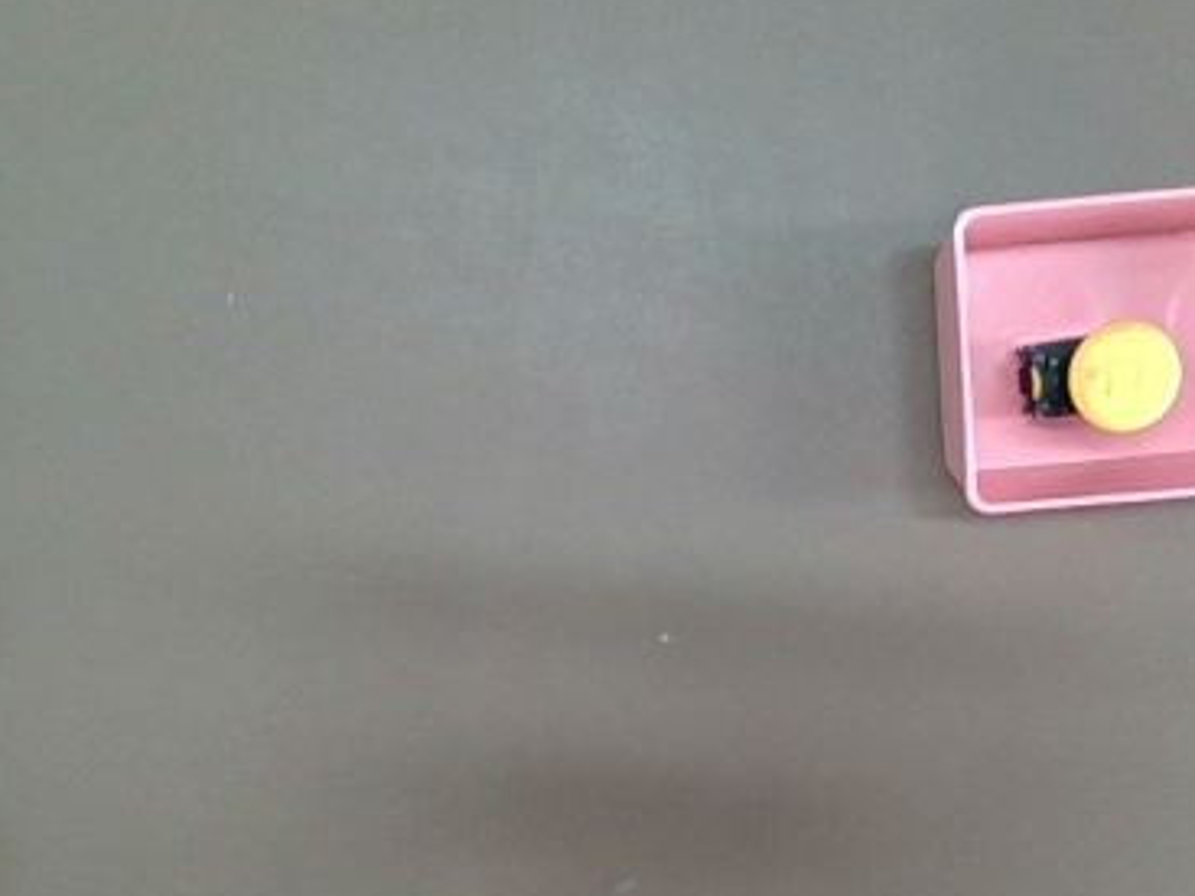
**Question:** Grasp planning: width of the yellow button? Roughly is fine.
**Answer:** 4 centimetres.

